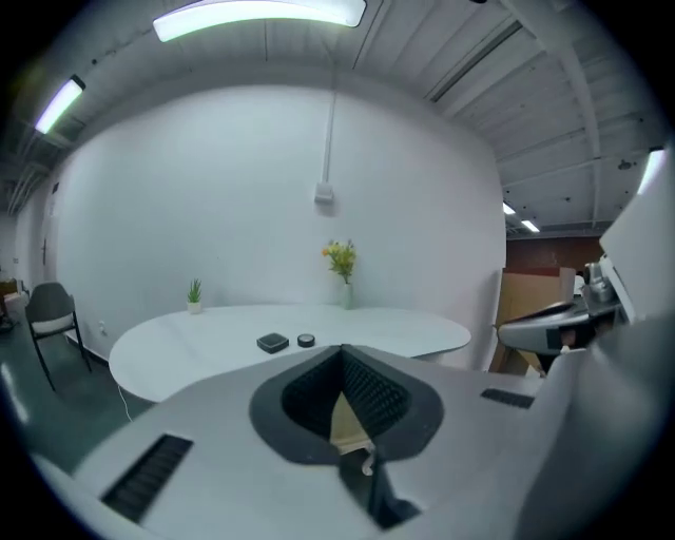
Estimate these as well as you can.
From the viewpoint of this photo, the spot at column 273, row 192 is 73 cm away.
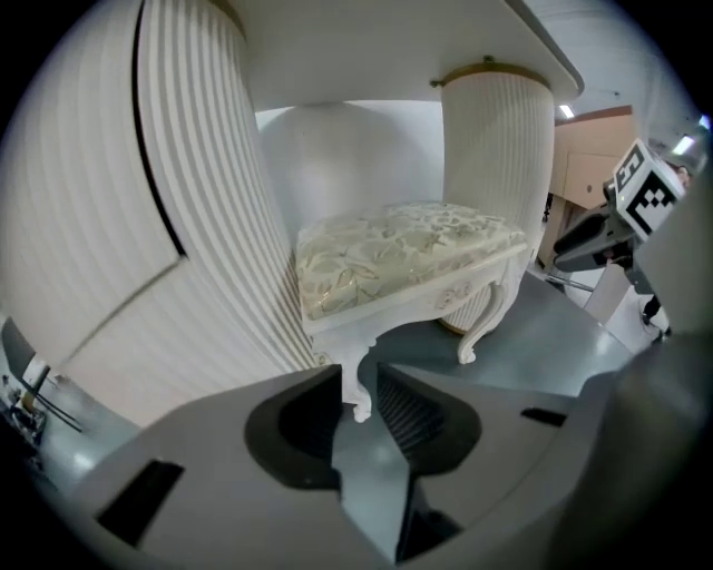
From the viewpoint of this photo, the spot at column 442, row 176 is 45 cm away.
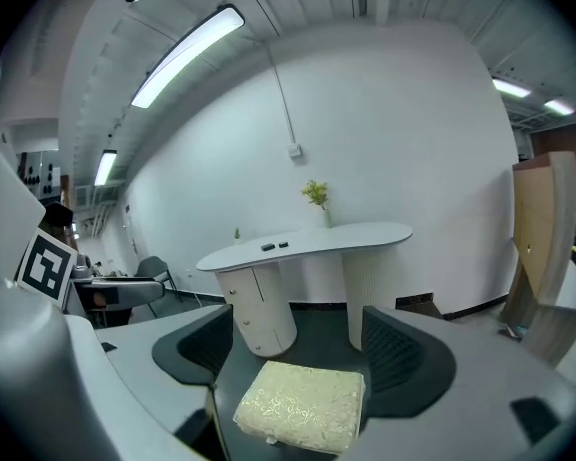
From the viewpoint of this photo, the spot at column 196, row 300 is 195 cm away.
